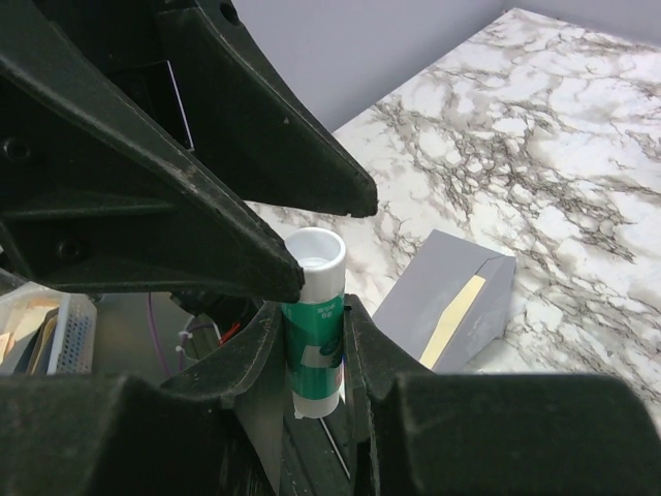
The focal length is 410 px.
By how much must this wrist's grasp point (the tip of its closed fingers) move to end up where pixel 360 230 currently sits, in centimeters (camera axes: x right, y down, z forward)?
(5.0, -5.1, 50.5)

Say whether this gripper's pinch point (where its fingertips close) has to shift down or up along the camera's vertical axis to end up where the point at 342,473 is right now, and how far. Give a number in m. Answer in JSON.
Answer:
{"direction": "down", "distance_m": 0.236}

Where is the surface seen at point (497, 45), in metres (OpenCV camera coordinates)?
(0.322, -0.401, 0.788)

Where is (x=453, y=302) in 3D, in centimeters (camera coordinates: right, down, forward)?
(15.6, 6.7, 52.5)

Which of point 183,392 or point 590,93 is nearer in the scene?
point 183,392

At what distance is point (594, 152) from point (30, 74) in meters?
0.66

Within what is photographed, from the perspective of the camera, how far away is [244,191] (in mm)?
154

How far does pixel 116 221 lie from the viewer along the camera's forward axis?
11.0cm

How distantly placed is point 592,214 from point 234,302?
50.9cm

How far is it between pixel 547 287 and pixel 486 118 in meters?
0.34

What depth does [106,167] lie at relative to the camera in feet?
0.32

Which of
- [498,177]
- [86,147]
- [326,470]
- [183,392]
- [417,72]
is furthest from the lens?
[417,72]

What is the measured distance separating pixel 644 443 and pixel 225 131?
0.14 meters

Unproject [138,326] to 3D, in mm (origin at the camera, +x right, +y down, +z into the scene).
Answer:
(-349, 136, 724)

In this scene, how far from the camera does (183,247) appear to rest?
10.4 centimetres

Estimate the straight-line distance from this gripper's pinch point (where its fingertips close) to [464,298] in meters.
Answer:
0.42

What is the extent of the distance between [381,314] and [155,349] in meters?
0.39

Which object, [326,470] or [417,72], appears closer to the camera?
[326,470]

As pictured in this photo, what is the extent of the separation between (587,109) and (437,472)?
73.9 centimetres

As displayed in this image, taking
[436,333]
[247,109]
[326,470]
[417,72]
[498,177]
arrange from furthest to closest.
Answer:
[417,72] > [498,177] > [436,333] > [326,470] > [247,109]

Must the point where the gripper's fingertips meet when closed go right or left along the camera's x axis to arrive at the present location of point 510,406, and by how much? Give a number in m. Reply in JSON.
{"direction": "right", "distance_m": 0.020}

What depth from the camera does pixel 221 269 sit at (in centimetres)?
10.2

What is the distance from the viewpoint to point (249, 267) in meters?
0.10

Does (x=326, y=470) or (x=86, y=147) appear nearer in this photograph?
(x=86, y=147)

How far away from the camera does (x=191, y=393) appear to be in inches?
2.67

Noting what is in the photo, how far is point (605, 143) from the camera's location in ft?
1.88

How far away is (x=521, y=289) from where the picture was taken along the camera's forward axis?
1.644 feet
